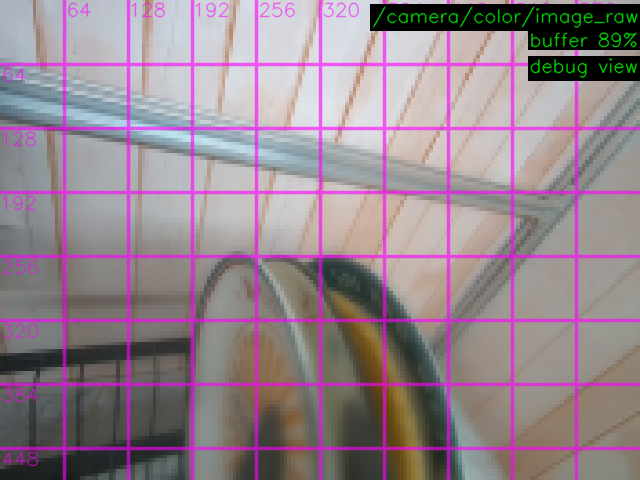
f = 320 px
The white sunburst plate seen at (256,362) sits 10 cm from the gripper's fingertips.
